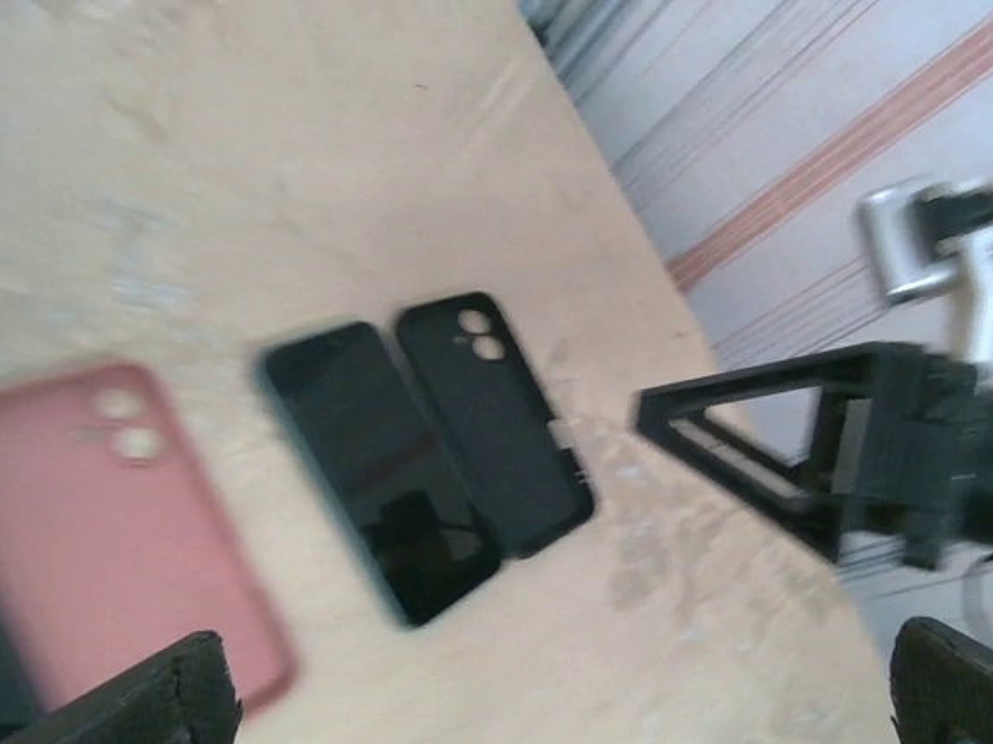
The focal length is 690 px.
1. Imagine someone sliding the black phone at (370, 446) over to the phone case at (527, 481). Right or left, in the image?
Right
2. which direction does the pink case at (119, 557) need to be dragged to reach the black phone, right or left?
Right
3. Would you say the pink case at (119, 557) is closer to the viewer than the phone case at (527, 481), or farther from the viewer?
Closer
